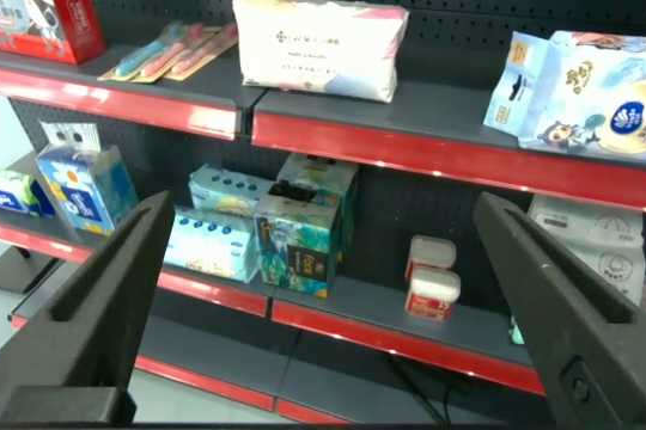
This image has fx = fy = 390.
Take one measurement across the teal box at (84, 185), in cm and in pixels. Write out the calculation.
Actual size ≈ 15.1 cm
Edge pixels: (58, 200), (124, 164)
Size in the image = sqrt((124 - 58)^2 + (200 - 164)^2) = 75 px
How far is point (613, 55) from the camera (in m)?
0.345
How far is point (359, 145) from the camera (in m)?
0.456
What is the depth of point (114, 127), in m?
0.931
